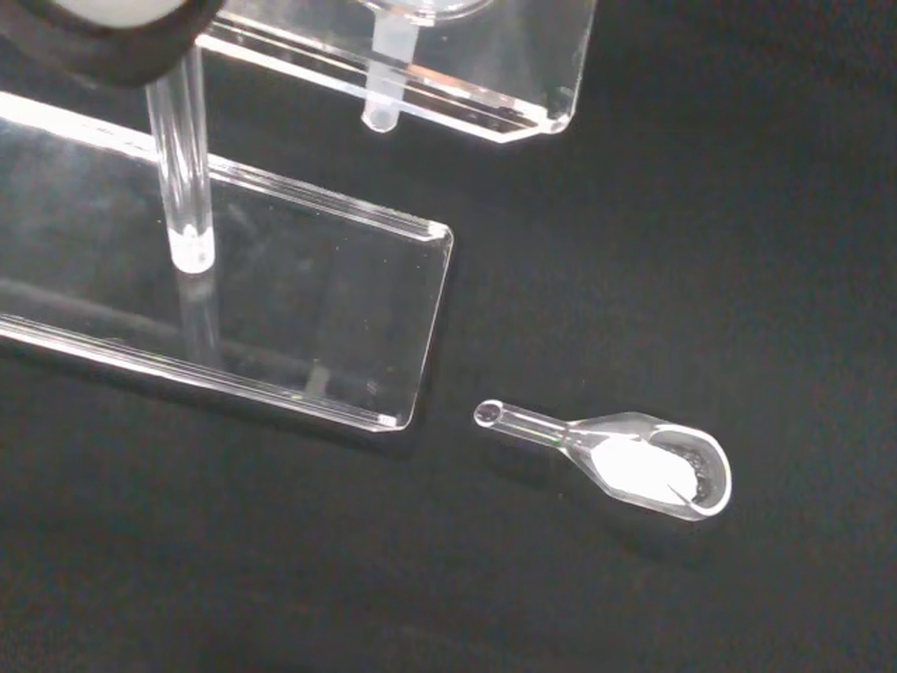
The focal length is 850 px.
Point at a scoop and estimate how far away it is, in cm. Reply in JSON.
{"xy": [622, 459], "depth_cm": 34.5}
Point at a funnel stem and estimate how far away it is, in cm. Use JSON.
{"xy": [381, 87], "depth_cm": 17.7}
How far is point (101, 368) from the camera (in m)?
0.320
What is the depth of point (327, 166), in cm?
37.6
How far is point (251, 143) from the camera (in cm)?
37.2
